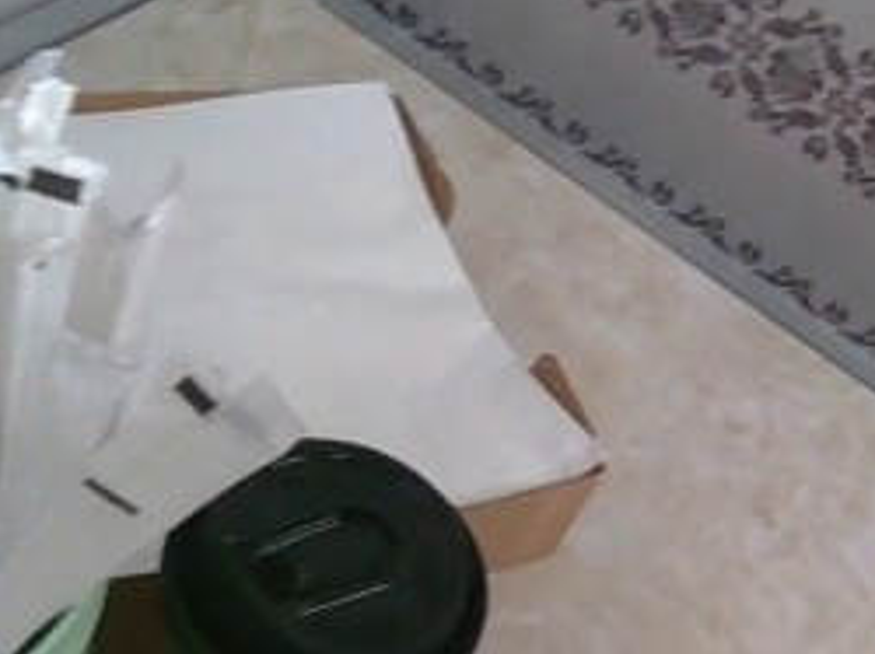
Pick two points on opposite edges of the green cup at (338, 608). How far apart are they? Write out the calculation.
Real size ≈ 8.6 cm
Edge pixels: (167, 612), (488, 605)
Size in the image = √((488 − 167)² + (612 − 605)²) = 321 px
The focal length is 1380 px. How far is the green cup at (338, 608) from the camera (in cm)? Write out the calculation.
Depth = focal length × real size / size in the image = 1380 × 8.6 / 321 = 37.0 cm
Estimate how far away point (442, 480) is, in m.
0.490
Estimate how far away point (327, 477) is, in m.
0.379
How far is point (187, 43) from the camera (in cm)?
65.5
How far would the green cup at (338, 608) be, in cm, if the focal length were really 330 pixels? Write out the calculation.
Depth = focal length × real size / size in the image = 330 × 8.6 / 321 = 8.8 cm
